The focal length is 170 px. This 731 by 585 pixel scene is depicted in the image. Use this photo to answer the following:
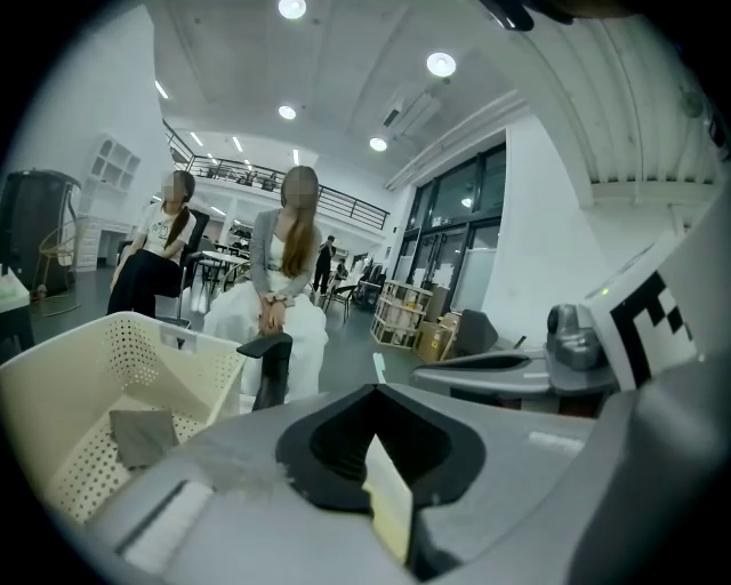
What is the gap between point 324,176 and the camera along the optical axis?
478.7 centimetres

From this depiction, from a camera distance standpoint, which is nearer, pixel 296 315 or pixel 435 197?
pixel 296 315

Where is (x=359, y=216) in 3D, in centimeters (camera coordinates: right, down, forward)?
(-40.4, -266.7, 537.8)

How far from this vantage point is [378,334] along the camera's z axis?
2.390 m

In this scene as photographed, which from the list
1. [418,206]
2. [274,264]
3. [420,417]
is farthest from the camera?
[418,206]

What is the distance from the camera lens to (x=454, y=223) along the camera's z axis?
322.0 cm

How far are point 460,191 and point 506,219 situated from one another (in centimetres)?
186.0

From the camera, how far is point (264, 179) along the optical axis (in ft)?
13.996

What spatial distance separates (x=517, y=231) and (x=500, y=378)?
108.11 inches

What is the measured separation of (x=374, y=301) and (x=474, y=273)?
8.762ft

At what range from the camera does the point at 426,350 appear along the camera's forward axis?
6.858 ft

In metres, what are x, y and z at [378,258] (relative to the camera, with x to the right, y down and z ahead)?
(0.238, -1.273, 5.628)

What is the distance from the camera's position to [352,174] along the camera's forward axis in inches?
196.49

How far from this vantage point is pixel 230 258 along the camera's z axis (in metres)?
1.121

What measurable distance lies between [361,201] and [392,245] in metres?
1.868

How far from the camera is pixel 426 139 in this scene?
3.526 metres

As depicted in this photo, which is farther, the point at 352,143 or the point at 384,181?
the point at 384,181
